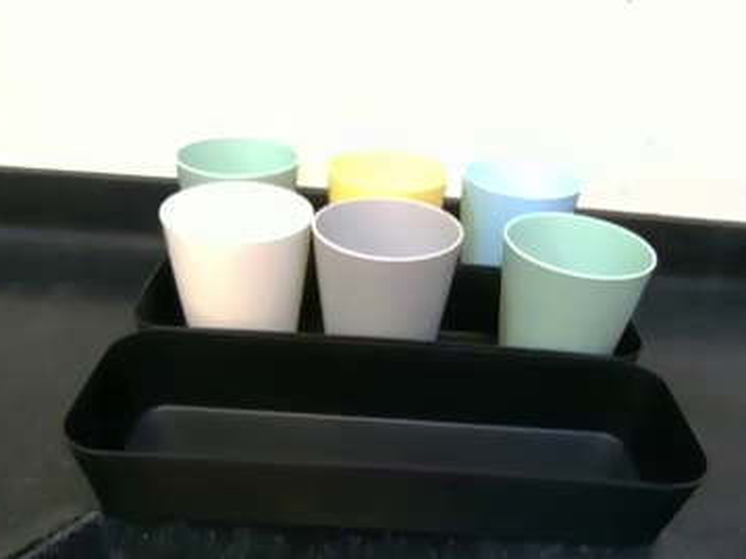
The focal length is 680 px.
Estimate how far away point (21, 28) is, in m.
0.47
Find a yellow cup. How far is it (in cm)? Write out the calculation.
Pixel: (368, 173)
Opposite edges: (329, 175), (445, 180)
Size in the image = sqrt((445 - 329)**2 + (180 - 175)**2) = 116 px
Real size ~ 7.6 cm
Distance = focal length * real size / size in the image = 680 * 7.6 / 116 = 44.6 cm
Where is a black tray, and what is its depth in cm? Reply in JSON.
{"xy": [271, 429], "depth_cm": 35.0}
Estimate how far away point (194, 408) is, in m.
0.36
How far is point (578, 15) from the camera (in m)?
0.44
